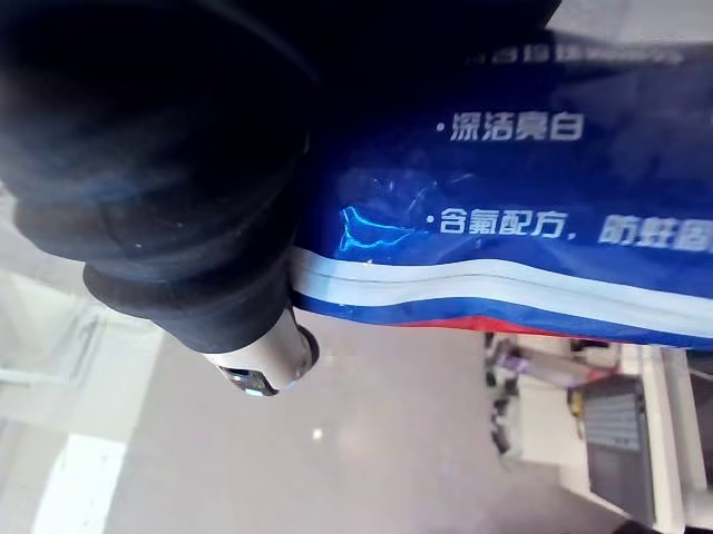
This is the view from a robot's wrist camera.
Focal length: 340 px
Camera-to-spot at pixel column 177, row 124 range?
around 1.7 in
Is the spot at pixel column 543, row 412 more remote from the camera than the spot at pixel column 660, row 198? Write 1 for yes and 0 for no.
1
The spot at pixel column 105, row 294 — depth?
around 2.5 in
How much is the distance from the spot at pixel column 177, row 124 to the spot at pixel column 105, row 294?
around 1.5 in
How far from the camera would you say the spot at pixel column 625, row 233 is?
around 3.1 in
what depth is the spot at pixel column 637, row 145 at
around 3.0 in
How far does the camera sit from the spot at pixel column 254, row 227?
around 2.4 in
